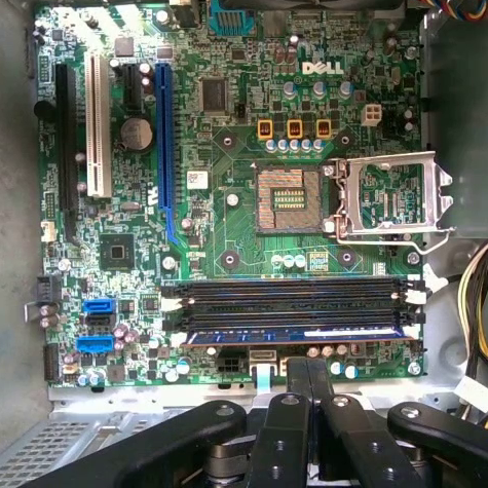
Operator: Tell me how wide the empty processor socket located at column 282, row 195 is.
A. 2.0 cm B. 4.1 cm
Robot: B.
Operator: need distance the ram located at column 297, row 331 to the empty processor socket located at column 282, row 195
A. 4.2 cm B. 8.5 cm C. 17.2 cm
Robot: B.
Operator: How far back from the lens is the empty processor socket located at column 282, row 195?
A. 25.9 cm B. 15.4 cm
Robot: A.
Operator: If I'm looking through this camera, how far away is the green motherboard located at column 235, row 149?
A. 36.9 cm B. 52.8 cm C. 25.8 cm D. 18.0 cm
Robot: C.
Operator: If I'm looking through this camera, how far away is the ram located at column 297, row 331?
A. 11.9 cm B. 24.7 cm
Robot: B.
